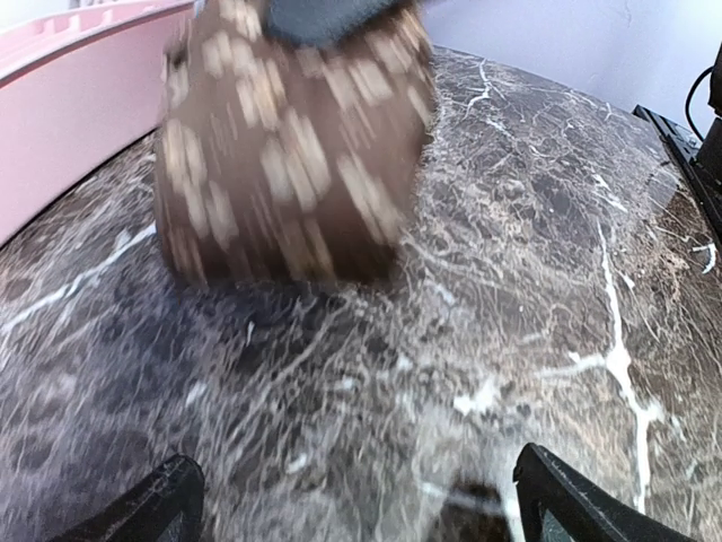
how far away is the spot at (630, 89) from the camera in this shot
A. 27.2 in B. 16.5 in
B
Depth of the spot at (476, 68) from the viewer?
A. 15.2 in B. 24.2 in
A
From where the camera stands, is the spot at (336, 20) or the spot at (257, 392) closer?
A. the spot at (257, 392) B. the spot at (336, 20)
B
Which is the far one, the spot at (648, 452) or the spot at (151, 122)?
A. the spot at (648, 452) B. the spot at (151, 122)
B
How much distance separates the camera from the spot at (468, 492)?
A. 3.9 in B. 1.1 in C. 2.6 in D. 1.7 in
A
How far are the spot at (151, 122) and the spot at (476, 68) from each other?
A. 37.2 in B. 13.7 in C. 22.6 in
B
